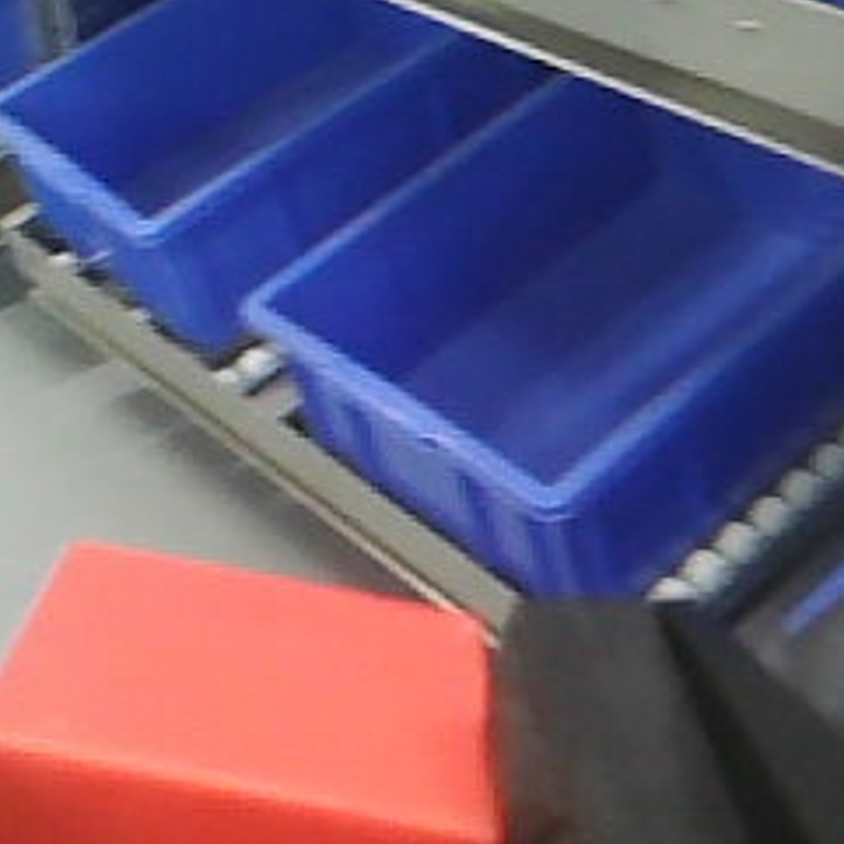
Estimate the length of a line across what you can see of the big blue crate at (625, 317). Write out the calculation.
Physical span ≈ 35.5 cm
Opposite edges: (472, 140), (768, 482)
Span in the image = √((768 - 472)² + (482 - 140)²) = 452 px
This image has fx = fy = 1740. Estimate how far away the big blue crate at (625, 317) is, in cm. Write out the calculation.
Distance = focal length × physical span / span in the image = 1740 × 35.5 / 452 = 136.7 cm
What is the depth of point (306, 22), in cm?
183.6
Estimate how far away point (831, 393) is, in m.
1.27
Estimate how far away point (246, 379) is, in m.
1.50
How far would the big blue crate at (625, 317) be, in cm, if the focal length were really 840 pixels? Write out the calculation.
Distance = focal length × physical span / span in the image = 840 × 35.5 / 452 = 66.0 cm
